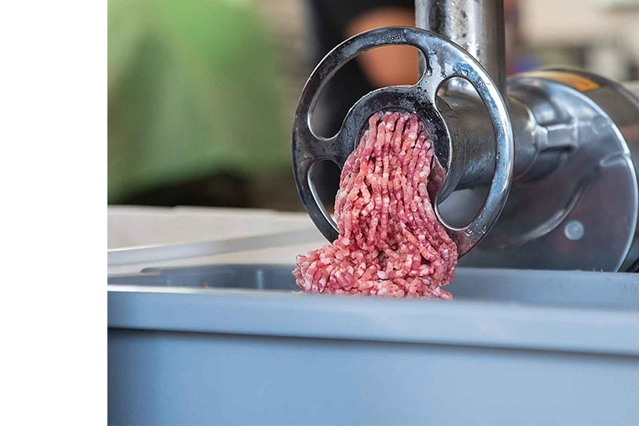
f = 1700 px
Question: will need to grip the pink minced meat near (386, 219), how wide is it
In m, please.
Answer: 0.090 m

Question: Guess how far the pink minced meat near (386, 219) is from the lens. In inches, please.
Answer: 48.9 in

